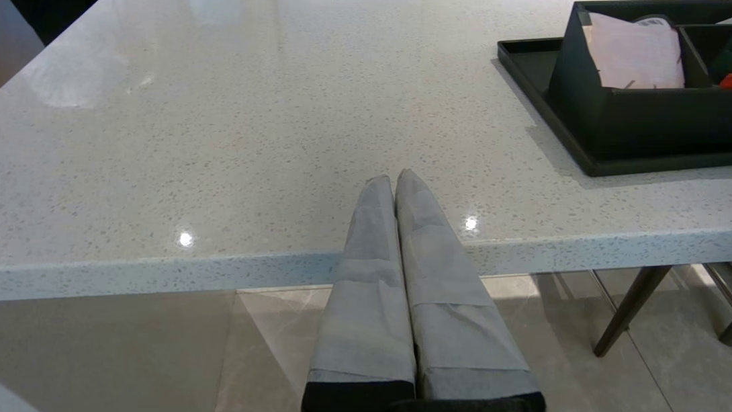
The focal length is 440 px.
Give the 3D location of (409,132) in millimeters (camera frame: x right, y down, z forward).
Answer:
(41, -71, 426)

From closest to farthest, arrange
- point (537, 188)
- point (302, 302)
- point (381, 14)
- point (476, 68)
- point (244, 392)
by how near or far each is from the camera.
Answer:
point (537, 188) < point (476, 68) < point (381, 14) < point (244, 392) < point (302, 302)

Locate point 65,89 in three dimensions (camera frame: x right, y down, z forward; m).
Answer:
(-0.342, -0.132, 0.483)

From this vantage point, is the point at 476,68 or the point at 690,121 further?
the point at 476,68

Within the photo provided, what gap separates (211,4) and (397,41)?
0.32 m

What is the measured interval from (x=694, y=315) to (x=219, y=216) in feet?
4.64

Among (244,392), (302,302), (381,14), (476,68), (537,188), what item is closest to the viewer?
(537,188)

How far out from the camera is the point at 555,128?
1.374 ft

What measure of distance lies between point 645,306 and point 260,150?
1294mm

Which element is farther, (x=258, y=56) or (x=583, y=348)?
(x=583, y=348)

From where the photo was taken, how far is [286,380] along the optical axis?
44.68 inches

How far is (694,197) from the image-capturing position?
1.173ft

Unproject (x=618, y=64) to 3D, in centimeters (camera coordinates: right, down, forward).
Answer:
(20.9, -11.7, 36.8)

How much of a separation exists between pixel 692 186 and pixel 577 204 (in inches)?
4.13

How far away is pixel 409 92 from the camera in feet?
1.59

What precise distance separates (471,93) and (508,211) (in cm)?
18.7

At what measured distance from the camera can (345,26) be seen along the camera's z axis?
0.62 meters

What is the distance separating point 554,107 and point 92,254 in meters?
0.43

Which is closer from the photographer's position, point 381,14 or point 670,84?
point 670,84

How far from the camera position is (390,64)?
533 millimetres

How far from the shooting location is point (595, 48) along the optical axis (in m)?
0.37

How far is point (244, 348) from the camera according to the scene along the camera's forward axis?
1.19m

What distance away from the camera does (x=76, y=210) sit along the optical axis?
1.116 feet
